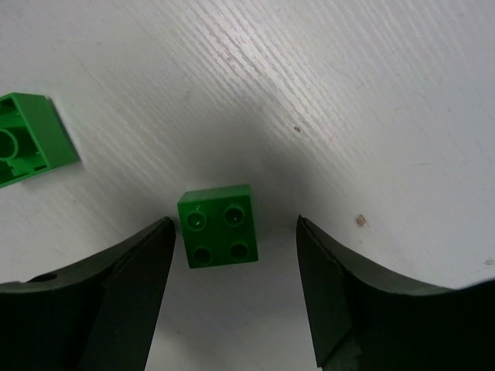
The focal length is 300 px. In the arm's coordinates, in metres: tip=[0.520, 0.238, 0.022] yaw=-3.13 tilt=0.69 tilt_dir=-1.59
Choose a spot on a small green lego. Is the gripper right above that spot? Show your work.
Small green lego: pixel (218, 226)
Where the gripper would land: (234, 223)
Error right in the image ≈ -0.007 m
Error up in the image ≈ 0.005 m
Image right, in the arm's axes = (cos(yaw), sin(yaw)) = (cos(-3.13), sin(-3.13)) = (-1.000, -0.012)
Image up, in the arm's axes = (-sin(yaw), cos(yaw)) = (0.012, -1.000)
Move = error right × image right + error up × image up = -0.007 × (-1.000, -0.012) + 0.005 × (0.012, -1.000) = (0.007, -0.005) m
Target = tip + move = (0.520, 0.238) + (0.007, -0.005) = (0.527, 0.233) m
Distance to move = √(0.007² + (-0.005)²) = 0.009 m
Lined up (within 0.02 m)? 0.009 < 0.02, so yes
